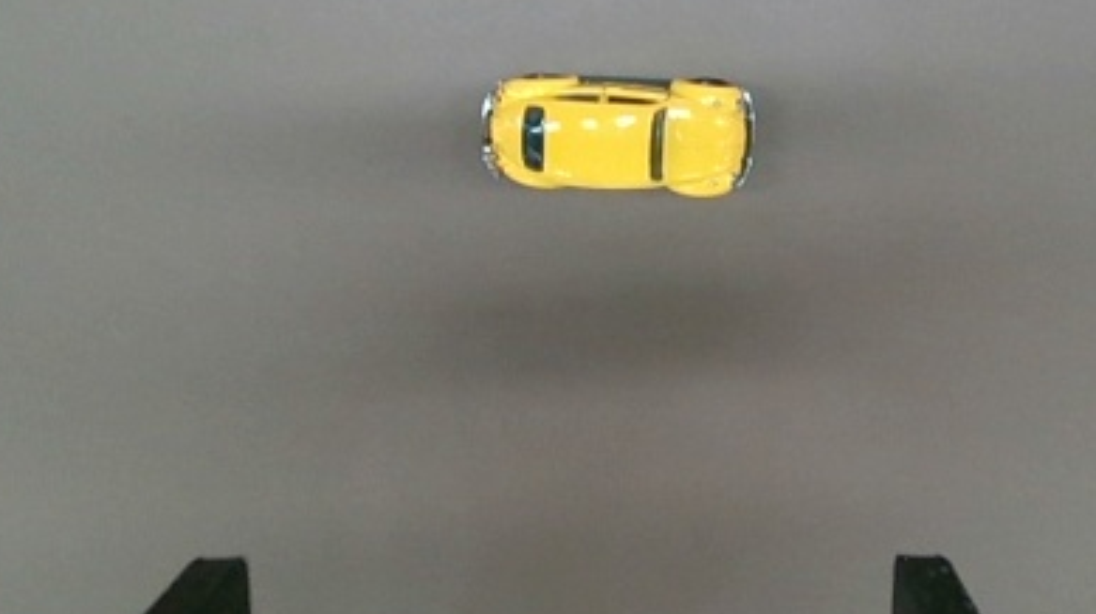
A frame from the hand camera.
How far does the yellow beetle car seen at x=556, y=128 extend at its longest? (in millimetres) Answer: 110 mm.
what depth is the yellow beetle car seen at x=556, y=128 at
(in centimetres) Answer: 43.4 cm.
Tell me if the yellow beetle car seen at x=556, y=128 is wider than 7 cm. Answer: No.
